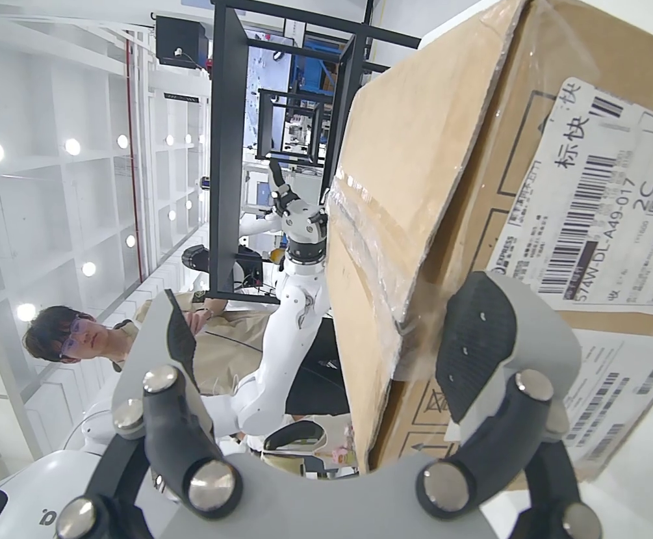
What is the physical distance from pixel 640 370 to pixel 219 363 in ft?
3.29

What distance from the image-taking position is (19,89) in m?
2.85

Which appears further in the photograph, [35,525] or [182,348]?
[35,525]

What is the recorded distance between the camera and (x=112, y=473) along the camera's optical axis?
0.07m

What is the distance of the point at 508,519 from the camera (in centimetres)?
27.3

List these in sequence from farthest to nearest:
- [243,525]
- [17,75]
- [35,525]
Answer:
[17,75] > [35,525] > [243,525]

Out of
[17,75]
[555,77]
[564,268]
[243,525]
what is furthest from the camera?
[17,75]

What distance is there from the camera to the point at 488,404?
0.239 ft

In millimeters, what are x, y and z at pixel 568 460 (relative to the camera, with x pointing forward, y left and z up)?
(69, -58, -46)

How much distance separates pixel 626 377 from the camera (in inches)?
5.91

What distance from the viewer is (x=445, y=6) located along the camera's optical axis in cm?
167.2

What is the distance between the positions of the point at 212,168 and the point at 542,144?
0.84 metres

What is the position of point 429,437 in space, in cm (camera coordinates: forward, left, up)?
(15.4, -5.1, -8.5)

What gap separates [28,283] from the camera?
3.38m

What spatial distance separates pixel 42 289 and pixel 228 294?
156.43 inches

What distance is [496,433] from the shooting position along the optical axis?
0.208 ft

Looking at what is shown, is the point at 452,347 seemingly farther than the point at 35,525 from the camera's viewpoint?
No

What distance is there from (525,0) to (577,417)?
0.20 m

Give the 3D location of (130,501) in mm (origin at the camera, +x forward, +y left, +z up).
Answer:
(71, 44, -52)

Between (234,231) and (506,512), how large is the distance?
3.280 feet

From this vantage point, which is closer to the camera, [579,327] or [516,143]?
[516,143]

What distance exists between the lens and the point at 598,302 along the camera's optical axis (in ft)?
0.42

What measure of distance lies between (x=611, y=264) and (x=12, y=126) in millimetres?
4398
